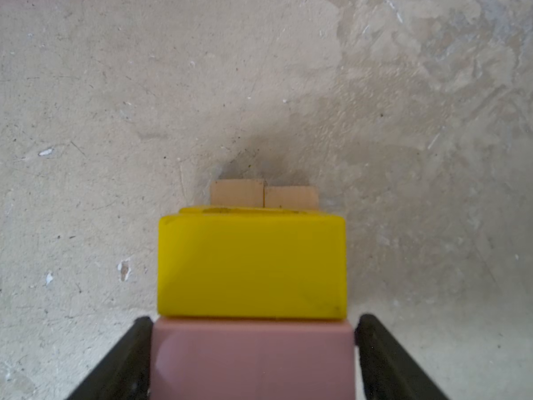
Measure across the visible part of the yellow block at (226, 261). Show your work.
Actual size ≈ 5.8 cm
Endpoints: (158, 260), (345, 264)
Size in pixels = √((345 − 158)² + (264 − 260)²) = 187 px
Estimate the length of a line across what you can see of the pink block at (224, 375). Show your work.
Actual size ≈ 5.6 cm
Endpoints: (151, 375), (354, 375)
Size in pixels = 354 − 151 = 203 px
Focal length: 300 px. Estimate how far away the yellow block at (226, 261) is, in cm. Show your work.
Depth = focal length × actual size ÷ size in pixels = 300 × 5.8 ÷ 187 = 9.3 cm
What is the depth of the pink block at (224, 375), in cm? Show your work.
Depth = focal length × actual size ÷ size in pixels = 300 × 5.6 ÷ 203 = 8.3 cm
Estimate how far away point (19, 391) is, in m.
0.15
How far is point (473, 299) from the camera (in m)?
0.14
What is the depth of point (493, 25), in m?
0.16
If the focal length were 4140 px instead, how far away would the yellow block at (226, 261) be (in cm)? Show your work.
Depth = focal length × actual size ÷ size in pixels = 4140 × 5.8 ÷ 187 = 128.4 cm
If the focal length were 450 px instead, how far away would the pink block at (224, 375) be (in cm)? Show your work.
Depth = focal length × actual size ÷ size in pixels = 450 × 5.6 ÷ 203 = 12.4 cm
